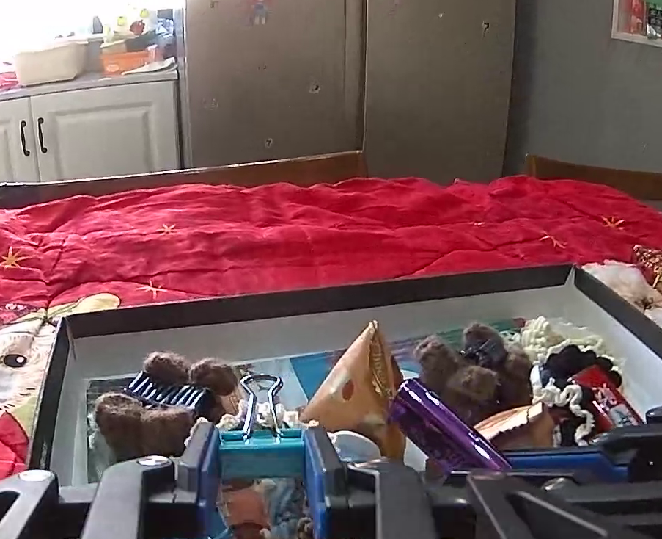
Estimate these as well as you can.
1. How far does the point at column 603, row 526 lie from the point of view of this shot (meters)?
0.074 meters
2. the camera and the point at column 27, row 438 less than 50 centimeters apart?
Yes
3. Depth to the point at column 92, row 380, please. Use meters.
0.250 meters
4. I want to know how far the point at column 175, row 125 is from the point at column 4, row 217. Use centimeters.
121.6 centimeters
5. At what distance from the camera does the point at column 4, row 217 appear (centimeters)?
44.6 centimeters
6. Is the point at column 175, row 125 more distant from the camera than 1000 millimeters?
Yes
